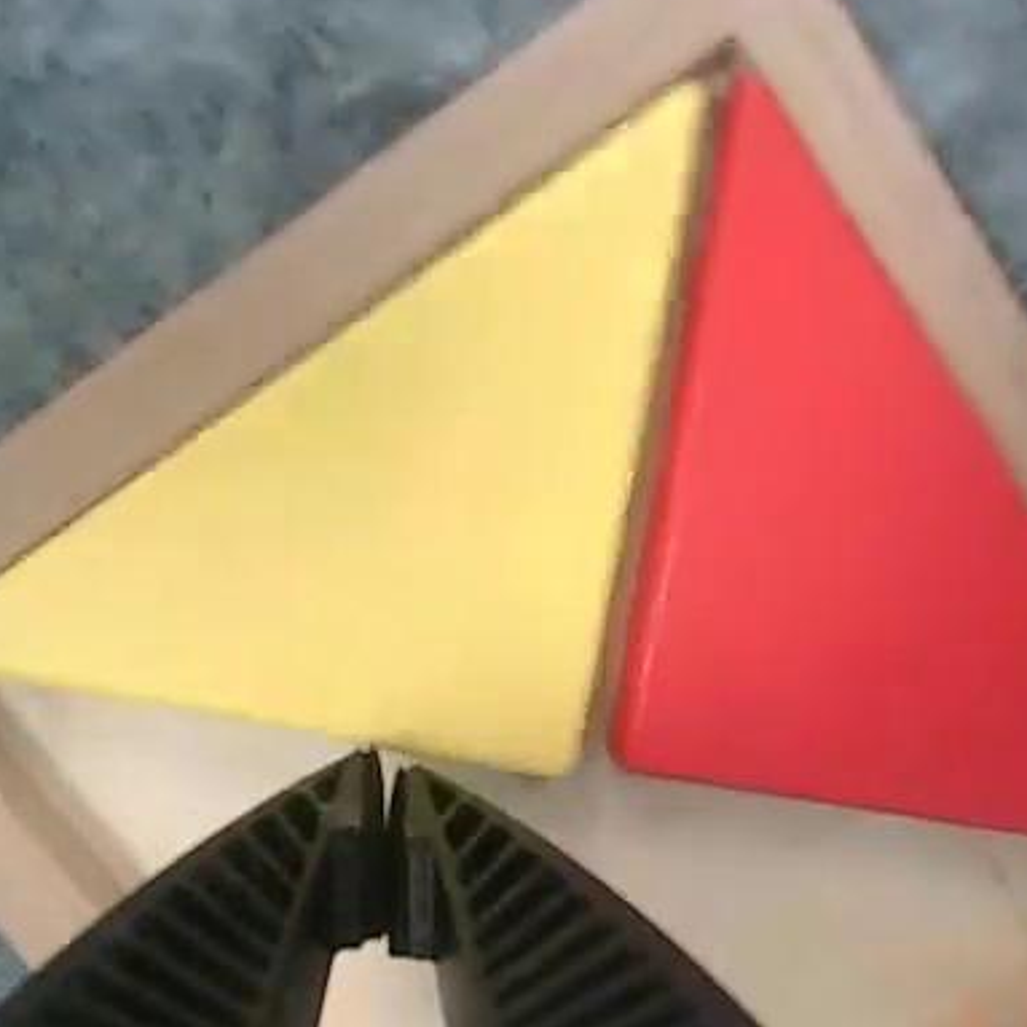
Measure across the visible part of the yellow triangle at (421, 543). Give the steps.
Physical size ≈ 5.2 cm
Endpoints: (294, 366), (575, 758)
Size in pixels = √((575 − 294)² + (758 − 366)²) = 482 px
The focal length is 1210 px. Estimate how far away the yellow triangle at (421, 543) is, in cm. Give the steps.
Distance = focal length × physical size ÷ size in pixels = 1210 × 5.2 ÷ 482 = 13.1 cm
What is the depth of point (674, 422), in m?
0.13
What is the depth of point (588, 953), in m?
0.10
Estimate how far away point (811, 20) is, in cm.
12.2
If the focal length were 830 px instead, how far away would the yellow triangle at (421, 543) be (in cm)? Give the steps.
Distance = focal length × physical size ÷ size in pixels = 830 × 5.2 ÷ 482 = 9.0 cm
